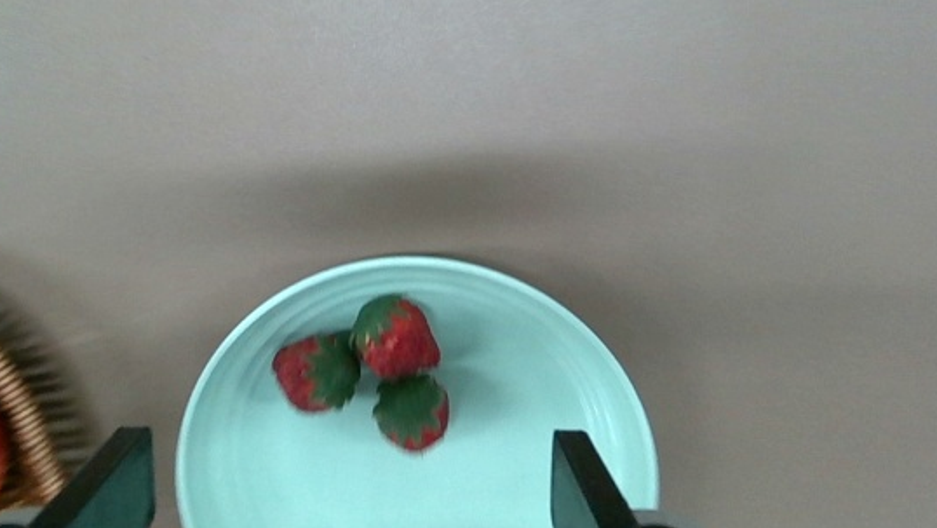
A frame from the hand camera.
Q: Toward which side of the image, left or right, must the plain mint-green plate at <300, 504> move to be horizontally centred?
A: right
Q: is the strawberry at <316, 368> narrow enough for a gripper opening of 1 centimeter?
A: No
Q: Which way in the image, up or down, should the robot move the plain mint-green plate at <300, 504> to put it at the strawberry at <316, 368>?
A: up
